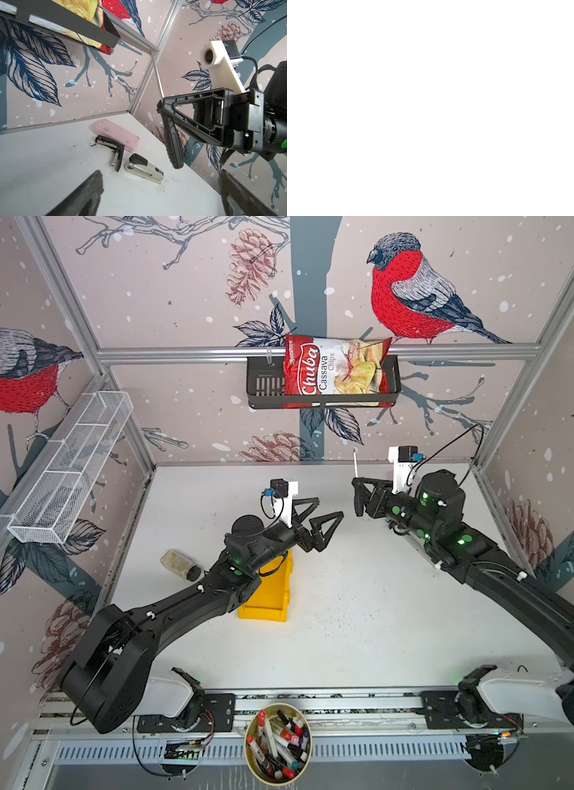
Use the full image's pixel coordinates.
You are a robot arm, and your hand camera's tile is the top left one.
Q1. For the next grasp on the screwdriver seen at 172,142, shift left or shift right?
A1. right

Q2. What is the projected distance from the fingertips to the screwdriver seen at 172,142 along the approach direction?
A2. 0.051 m

